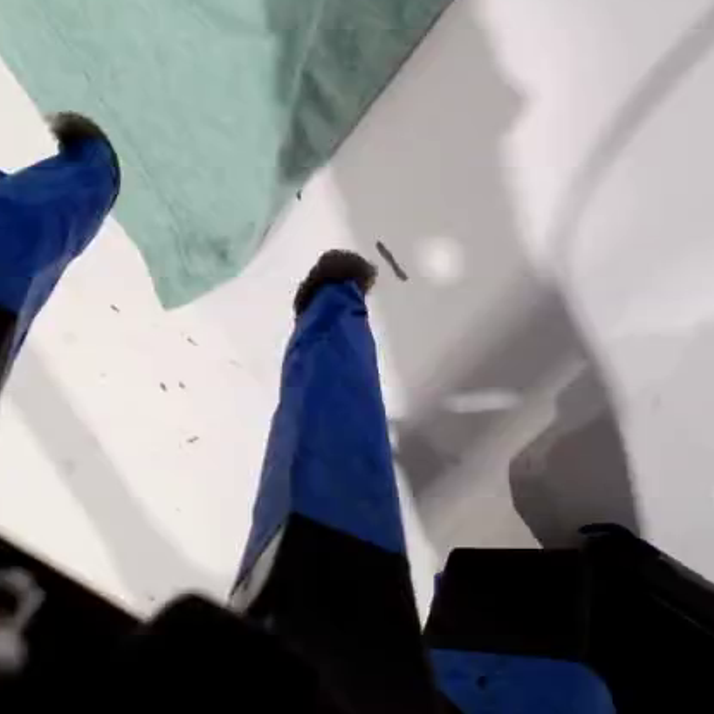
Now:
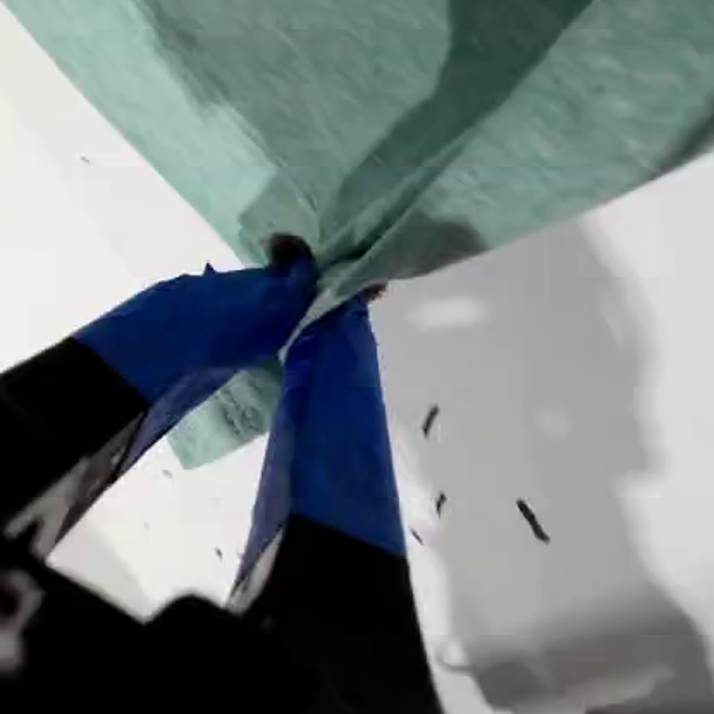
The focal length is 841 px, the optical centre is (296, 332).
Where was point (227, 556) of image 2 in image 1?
[180, 393]
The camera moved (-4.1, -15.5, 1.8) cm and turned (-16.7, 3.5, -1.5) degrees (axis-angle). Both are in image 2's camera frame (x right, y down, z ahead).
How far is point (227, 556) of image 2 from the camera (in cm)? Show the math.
Same point in image 1: (180, 393)
Lens distortion: small
Corrected for the turn = (180, 393) rotated by (16.7, -3.5, 1.5) degrees = (125, 140)
Shift in y = 140 - 556 = -416 px
Pixels from centre = 140 - 332 = -192 px
Depth = (focal length * move down - pixels from centre * move ahead) / shift = (841 * (-15.5) - (-192) * 1.8) / (-416) = (-13035.5 - (-345.6)) / (-416) = -12689.9 / (-416) = 30.5 cm
